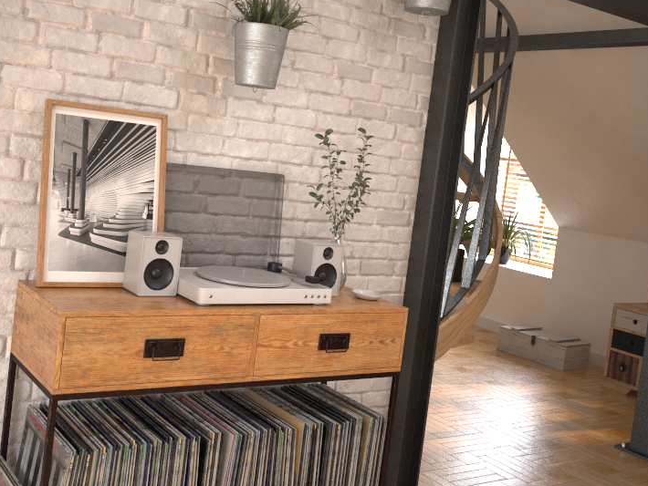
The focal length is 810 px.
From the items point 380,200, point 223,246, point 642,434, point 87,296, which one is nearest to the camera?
point 87,296

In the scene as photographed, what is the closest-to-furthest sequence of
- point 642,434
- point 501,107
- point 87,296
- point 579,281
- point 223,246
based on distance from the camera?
1. point 87,296
2. point 223,246
3. point 501,107
4. point 642,434
5. point 579,281

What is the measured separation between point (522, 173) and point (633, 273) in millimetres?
1927

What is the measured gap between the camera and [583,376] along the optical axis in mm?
6488

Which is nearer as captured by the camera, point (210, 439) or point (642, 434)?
point (210, 439)

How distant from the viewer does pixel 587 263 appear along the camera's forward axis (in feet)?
23.1

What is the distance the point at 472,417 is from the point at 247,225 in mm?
2608

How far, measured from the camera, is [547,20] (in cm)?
528

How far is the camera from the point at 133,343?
2308mm

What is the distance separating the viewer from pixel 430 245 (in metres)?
3.52

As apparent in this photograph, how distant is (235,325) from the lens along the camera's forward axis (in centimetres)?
250

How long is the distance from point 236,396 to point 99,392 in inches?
30.4

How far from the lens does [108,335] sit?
226cm

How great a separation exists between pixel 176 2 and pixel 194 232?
31.6 inches

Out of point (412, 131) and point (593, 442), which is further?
point (593, 442)

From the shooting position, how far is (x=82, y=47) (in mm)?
2530

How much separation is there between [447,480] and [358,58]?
6.77 ft

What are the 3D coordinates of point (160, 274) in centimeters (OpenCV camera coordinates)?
(-52, 10, 254)

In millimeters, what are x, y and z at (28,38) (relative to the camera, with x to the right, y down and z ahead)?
(-913, -631, 2426)

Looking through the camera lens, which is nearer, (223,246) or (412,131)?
(223,246)

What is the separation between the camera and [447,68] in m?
3.36

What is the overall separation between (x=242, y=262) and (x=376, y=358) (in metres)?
0.60

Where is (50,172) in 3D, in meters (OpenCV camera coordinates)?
(-0.85, -0.22, 2.46)
